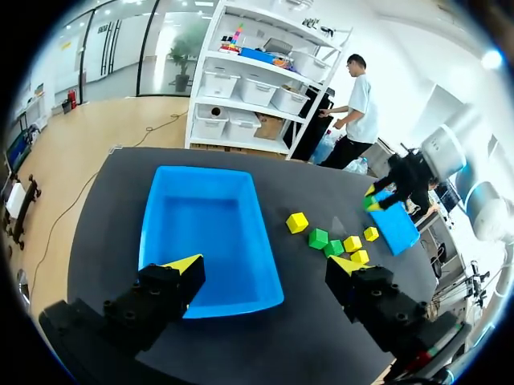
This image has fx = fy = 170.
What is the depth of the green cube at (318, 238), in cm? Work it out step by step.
True span ≈ 4.2 cm
Edge pixels: (318, 228), (318, 249)
Apparent span = 249 - 228 = 21 px
Depth = focal length * true span / apparent span = 170 * 4.2 / 21 = 34.0 cm
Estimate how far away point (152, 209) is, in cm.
19.6
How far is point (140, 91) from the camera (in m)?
1.965
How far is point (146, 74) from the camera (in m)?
1.778
